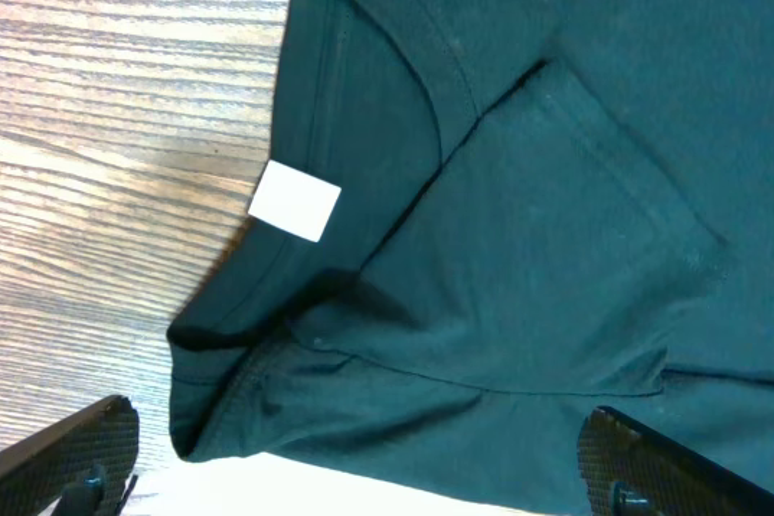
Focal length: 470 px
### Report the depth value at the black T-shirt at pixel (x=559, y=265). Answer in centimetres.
Somewhere near 23.5 centimetres.

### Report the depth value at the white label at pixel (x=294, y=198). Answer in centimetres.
Somewhere near 21.2 centimetres.

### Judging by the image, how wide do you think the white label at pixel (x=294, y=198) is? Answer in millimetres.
34 millimetres, roughly.

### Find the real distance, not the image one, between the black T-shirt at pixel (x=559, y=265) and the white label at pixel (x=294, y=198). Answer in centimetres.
13.5 centimetres or so.

